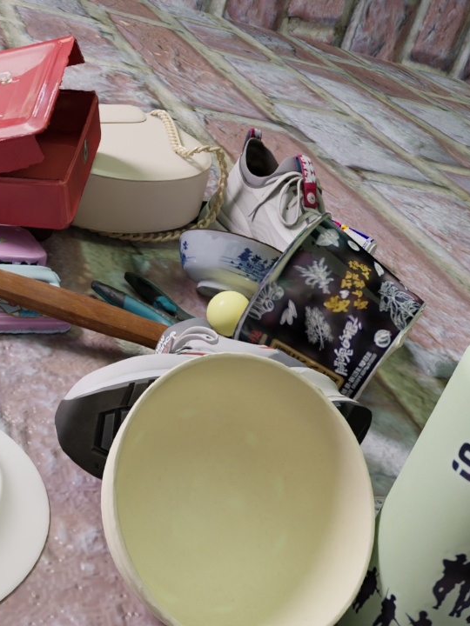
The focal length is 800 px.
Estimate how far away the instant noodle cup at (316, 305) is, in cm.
65.9
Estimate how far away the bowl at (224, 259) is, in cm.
74.1
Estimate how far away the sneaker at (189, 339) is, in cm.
54.6
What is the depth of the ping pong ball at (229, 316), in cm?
70.1
